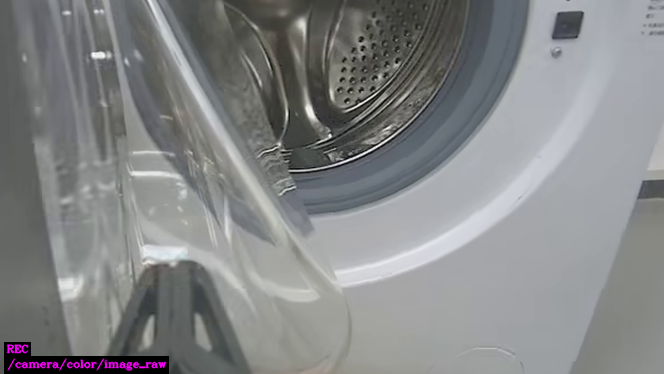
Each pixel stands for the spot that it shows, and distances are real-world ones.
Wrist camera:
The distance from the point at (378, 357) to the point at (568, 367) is 22 centimeters.
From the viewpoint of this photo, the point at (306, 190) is 57 centimeters away.
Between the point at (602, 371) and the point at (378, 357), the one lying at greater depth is the point at (602, 371).
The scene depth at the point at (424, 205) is 59 centimeters.
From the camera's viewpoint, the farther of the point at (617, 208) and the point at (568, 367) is the point at (568, 367).
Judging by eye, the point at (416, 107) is 59 centimeters from the camera.
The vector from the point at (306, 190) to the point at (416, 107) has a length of 13 centimeters.
